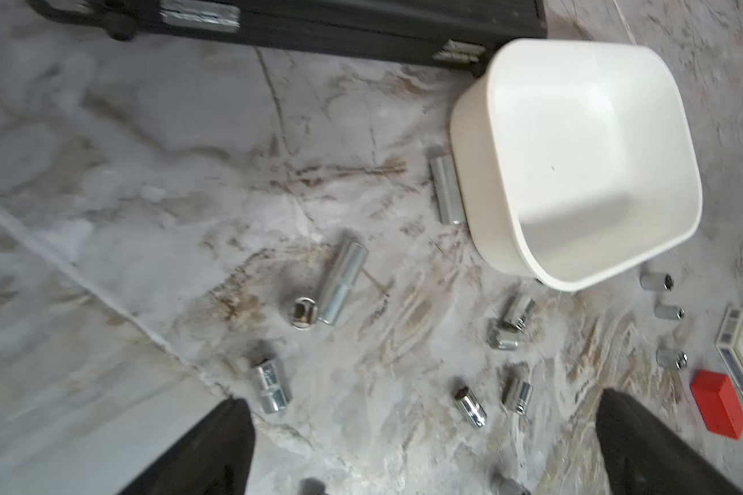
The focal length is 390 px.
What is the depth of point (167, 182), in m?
0.204
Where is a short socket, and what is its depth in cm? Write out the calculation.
Position in the image: (468, 405)
Edge pixels: (457, 390), (484, 424)
Size in the image = √((484 − 457)² + (424 − 390)²) = 43 px
Real size ≈ 2.9 cm
Distance from the camera = focal length × real size / size in the image = 390 × 2.9 / 43 = 26.3 cm
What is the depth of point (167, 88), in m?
0.209
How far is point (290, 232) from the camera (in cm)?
23.2
